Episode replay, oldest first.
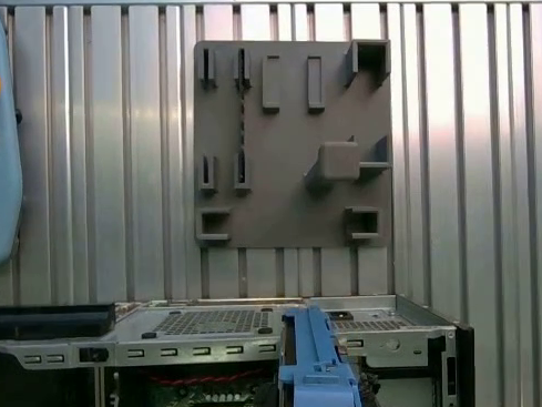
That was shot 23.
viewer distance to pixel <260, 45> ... 18.4 inches.
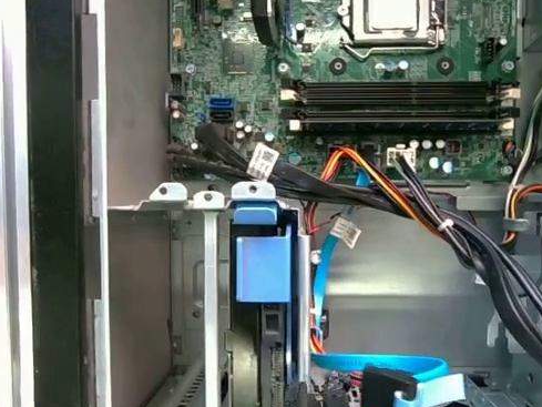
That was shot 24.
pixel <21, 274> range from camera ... 13.8 inches.
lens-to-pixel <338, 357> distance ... 8.5 inches.
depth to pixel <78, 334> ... 6.4 inches.
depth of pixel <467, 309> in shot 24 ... 12.6 inches.
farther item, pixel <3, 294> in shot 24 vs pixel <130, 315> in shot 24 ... Pixel <3, 294> in shot 24.
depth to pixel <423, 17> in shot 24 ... 12.0 inches.
